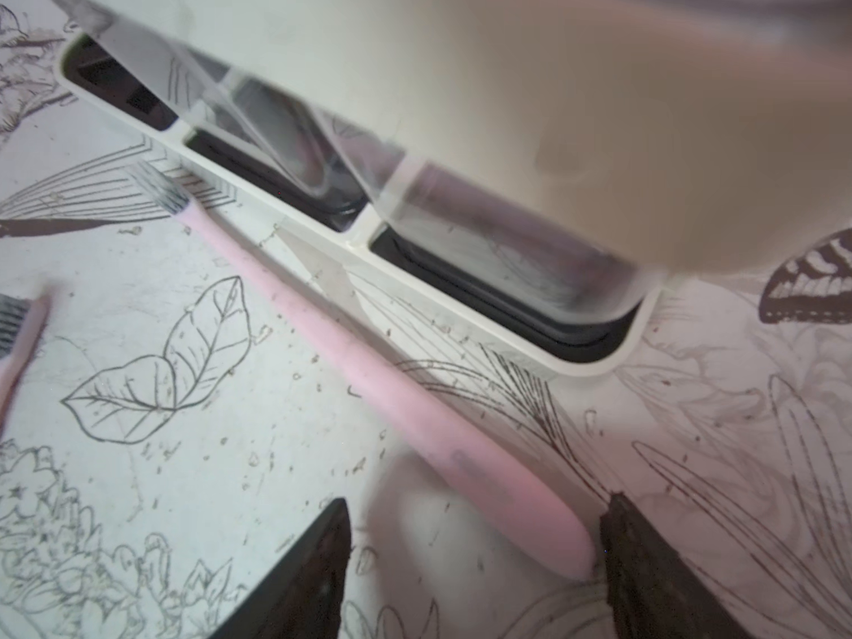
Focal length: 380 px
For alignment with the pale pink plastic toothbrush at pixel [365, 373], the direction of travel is left.
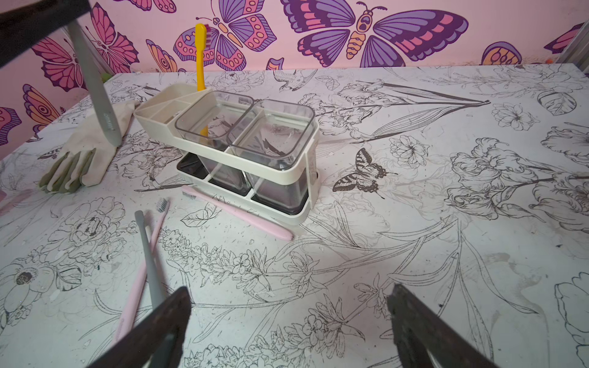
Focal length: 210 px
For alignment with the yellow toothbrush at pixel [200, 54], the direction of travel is left.
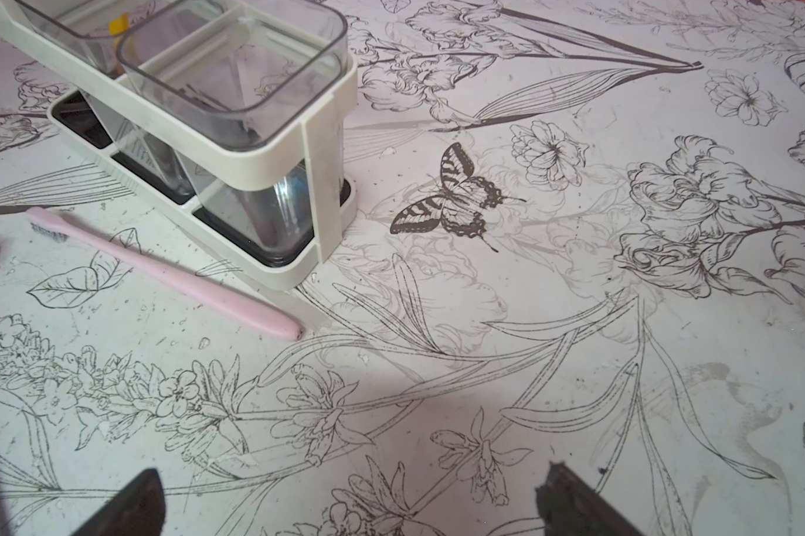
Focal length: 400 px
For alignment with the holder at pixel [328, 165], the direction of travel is left.
